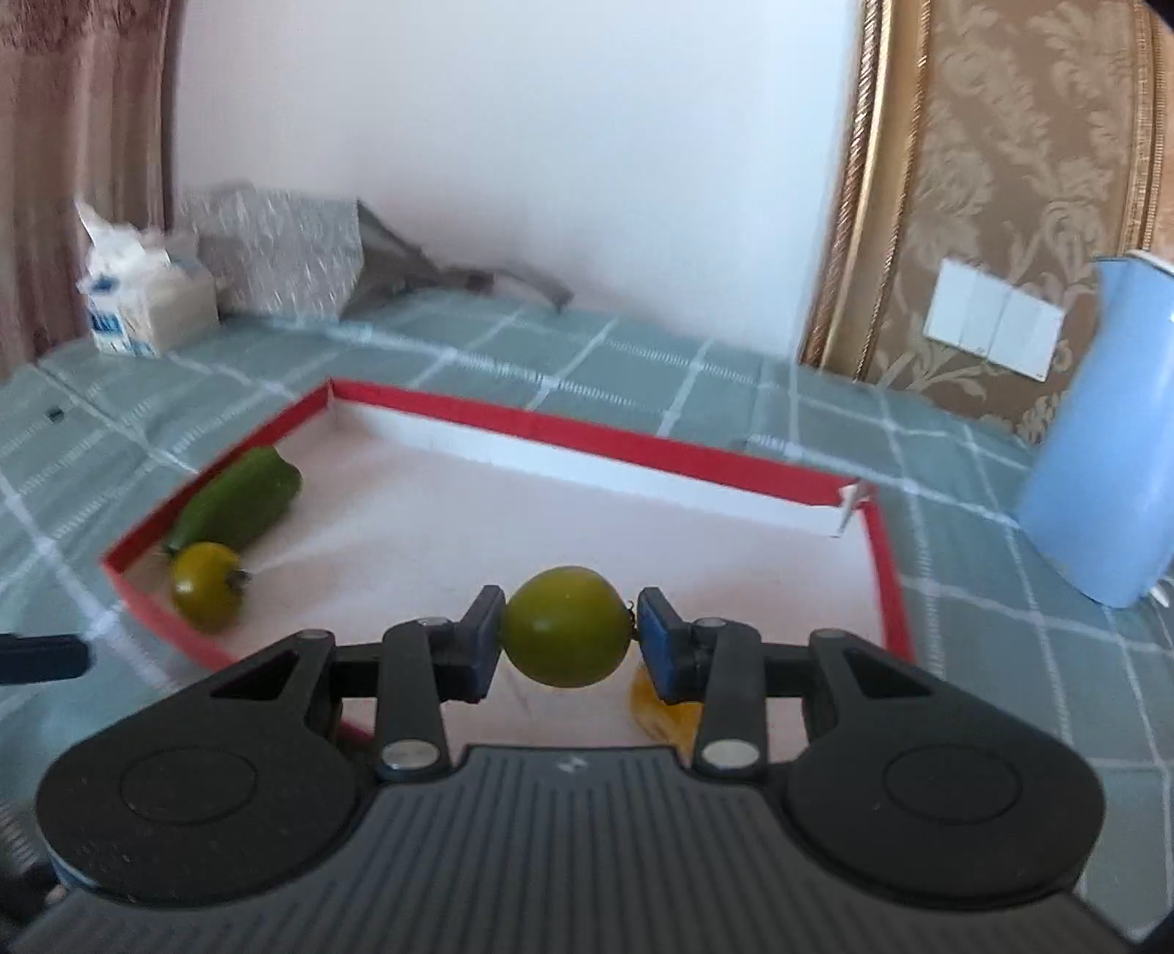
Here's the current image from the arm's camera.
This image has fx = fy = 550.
[request] Hey, how wide's the green tomato at (566, 624)? (Unit: centimetres) Answer in a sentence.
[reply] For the green tomato at (566, 624), the width is 3.1 cm.
[request] What's the z-distance of the red box at (892, 580) from the camera? (Unit: centimetres) Answer in a sentence.
[reply] The depth of the red box at (892, 580) is 20.2 cm.
